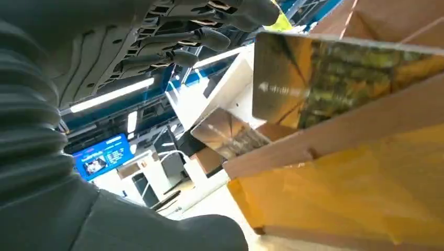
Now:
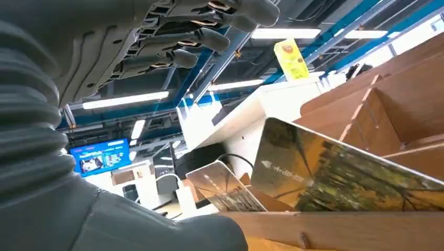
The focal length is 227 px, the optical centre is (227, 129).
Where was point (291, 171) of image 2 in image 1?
[287, 86]
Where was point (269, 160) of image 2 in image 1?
[266, 80]
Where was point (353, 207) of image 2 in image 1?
[348, 107]
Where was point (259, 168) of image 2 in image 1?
[258, 95]
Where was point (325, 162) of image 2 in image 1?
[316, 64]
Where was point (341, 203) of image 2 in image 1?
[337, 106]
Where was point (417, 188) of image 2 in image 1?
[400, 63]
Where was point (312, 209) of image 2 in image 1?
[312, 122]
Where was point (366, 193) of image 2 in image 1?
[357, 86]
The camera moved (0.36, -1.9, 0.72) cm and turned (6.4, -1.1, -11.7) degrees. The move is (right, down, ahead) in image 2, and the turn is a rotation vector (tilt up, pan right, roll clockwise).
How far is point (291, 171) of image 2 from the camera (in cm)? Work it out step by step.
Match in image 1: (287, 86)
Lens distortion: small
With the camera's turn undone = (287, 86) rotated by (-6.4, 1.1, 11.7) degrees = (296, 125)
Parallax in y = 125 - 171 = -46 px
Pixels from centre = 125 - 129 = -4 px
Depth = (focal length * move down - pixels from centre * move ahead) / parallax = (227 * (-1.9) - (-4) * 0.72) / (-46) = (-431.3 - (-2.88)) / (-46) = -428.42 / (-46) = 9.3 cm
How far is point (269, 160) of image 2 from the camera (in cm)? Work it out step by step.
Match in image 1: (266, 80)
Lens distortion: small
With the camera's turn undone = (266, 80) rotated by (-6.4, 1.1, 11.7) degrees = (276, 115)
Parallax in y = 115 - 160 = -45 px
Pixels from centre = 115 - 129 = -14 px
Depth = (focal length * move down - pixels from centre * move ahead) / parallax = (227 * (-1.9) - (-14) * 0.72) / (-45) = (-431.3 - (-10.08)) / (-45) = -421.22 / (-45) = 9.4 cm
